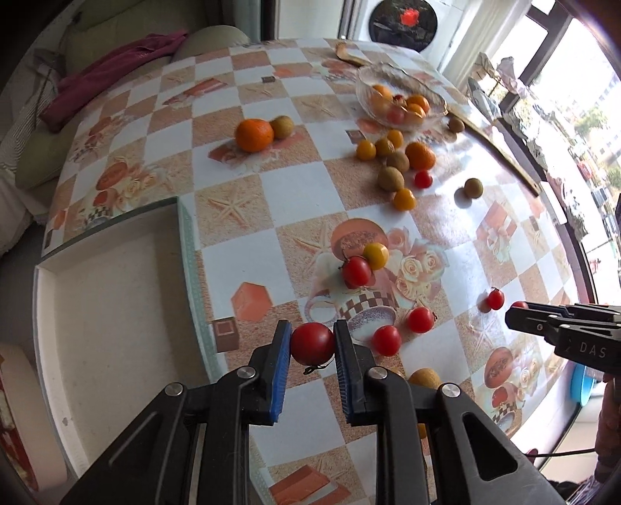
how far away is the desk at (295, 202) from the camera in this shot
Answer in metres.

Somewhere near 0.211 metres.

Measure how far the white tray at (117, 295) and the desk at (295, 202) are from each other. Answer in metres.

That's roughly 0.188 metres.

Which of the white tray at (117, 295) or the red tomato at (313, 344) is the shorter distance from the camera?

Pretty sure it's the red tomato.

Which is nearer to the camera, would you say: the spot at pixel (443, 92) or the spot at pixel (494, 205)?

The spot at pixel (494, 205), by the look of it.

